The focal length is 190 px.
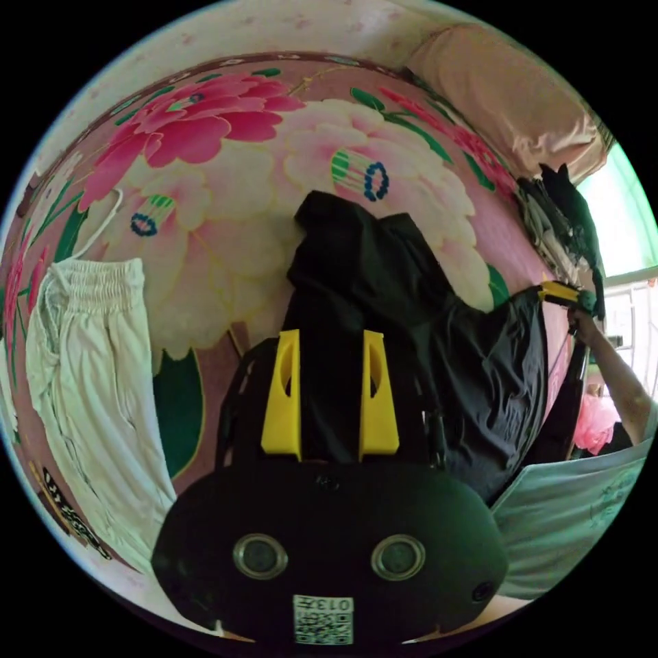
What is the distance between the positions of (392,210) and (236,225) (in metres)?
0.193

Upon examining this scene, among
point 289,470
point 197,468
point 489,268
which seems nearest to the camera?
point 289,470

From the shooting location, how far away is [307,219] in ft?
0.587

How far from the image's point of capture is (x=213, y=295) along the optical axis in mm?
158

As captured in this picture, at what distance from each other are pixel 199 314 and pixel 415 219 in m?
0.285

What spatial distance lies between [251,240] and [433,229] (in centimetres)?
24.2

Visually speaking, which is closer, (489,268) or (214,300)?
(214,300)

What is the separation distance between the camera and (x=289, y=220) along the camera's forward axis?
18.2 cm

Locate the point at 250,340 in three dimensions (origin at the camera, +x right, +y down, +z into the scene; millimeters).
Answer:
(-73, 6, 163)

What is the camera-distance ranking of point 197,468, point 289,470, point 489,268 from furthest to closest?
point 489,268, point 197,468, point 289,470

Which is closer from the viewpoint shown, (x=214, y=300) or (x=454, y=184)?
(x=214, y=300)

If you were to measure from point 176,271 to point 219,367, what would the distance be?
0.108 meters

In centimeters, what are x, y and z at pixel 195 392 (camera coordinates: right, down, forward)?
(-12.6, 5.3, 14.5)

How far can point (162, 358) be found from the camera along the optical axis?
0.458 feet

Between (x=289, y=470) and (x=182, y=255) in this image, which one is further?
(x=182, y=255)

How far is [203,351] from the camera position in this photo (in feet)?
0.496

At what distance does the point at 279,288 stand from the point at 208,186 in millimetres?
166

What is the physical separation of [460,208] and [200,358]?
0.447 meters

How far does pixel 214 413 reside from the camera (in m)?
0.147

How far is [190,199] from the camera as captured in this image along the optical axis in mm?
154

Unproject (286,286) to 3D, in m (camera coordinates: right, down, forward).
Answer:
(-0.043, -0.045, 0.175)

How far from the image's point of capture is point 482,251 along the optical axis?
0.260 metres

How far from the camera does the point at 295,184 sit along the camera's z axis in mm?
187
